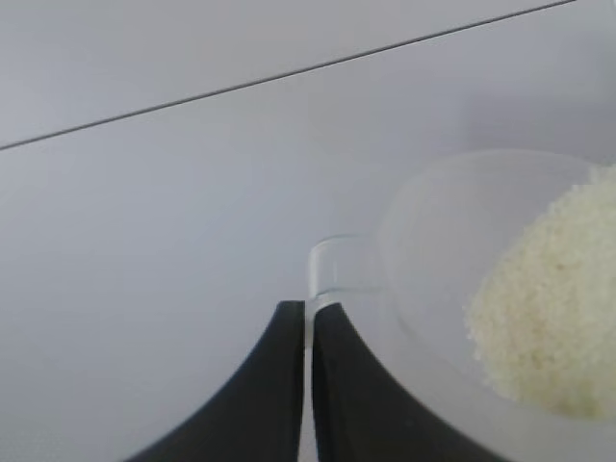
Query: Say whether the point at (201, 364) sits closer to the lens than the point at (197, 61) does.
A) No
B) Yes
Result: B) Yes
Query: Depth of the point at (286, 75) from the viewer?
A) 57.0cm
B) 38.0cm
C) 85.6cm
Result: B) 38.0cm
Query: Length of the straight line joining the point at (286, 75) and the point at (201, 364)?
A) 5.4cm
B) 21.9cm
C) 10.9cm
Result: B) 21.9cm
Query: How far off is the point at (318, 224) from whoever took this picture?
A) 35.0cm
B) 104.1cm
C) 60.4cm
Result: A) 35.0cm
Query: Not the pixel distance, the real one: how far is the point at (318, 224) from the point at (197, 61)?
A) 30.4cm
B) 15.7cm
Result: B) 15.7cm
Query: Tell me the distance between the camera and the point at (72, 257).
A) 81.2cm
B) 52.2cm
C) 33.5cm
Result: C) 33.5cm
Query: Depth reading at the point at (237, 243)?
A) 21.1cm
B) 91.0cm
C) 55.9cm
D) 34.3cm
Result: D) 34.3cm
Query: Find the depth of the point at (185, 364).
A) 3.1cm
B) 14.4cm
C) 30.8cm
D) 6.7cm
Result: C) 30.8cm
